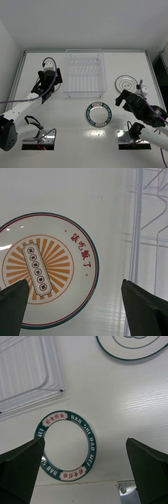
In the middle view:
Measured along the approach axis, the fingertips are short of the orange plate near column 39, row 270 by 11.7 cm.
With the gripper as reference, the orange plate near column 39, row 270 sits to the left.
